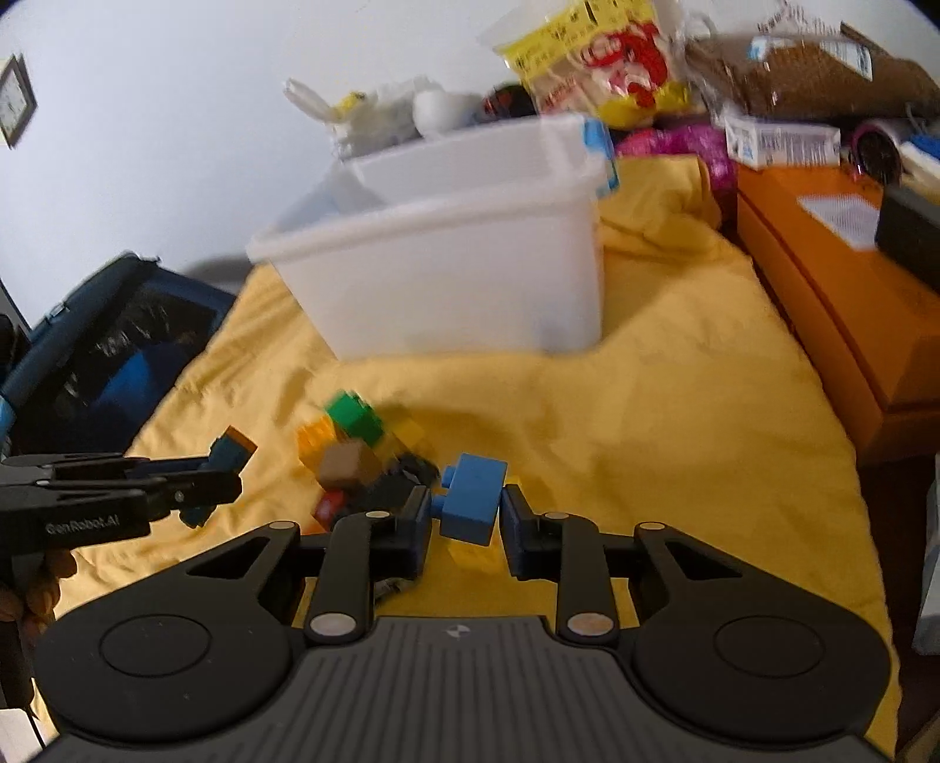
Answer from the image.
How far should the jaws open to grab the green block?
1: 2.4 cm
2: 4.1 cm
1

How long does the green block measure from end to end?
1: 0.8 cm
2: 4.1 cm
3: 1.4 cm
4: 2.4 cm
2

